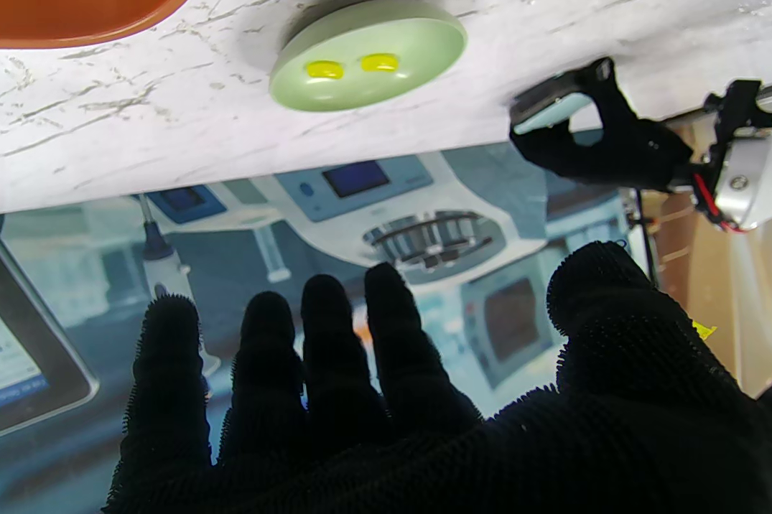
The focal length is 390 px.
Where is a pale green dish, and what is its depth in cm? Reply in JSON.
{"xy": [411, 47], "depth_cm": 20.7}
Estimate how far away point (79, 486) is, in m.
0.488
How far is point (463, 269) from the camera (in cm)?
85.8
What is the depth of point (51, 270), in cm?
51.7
